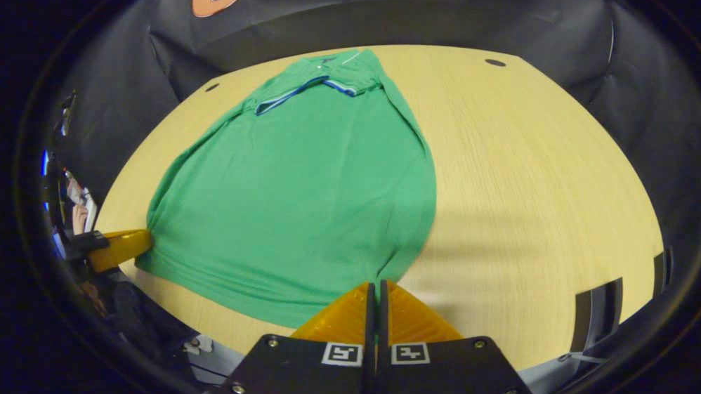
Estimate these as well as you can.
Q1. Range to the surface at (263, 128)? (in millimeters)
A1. Somewhere near 303 mm.

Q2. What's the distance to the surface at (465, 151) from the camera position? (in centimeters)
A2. It's 21.7 cm away.

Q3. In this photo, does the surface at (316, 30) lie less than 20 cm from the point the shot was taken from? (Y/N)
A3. N

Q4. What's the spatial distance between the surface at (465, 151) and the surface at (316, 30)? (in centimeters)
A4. Estimated: 65.1 cm.

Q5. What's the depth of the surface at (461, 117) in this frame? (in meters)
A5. Maybe 0.255 m.

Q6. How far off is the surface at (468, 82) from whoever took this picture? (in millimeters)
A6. 320 mm from the camera.

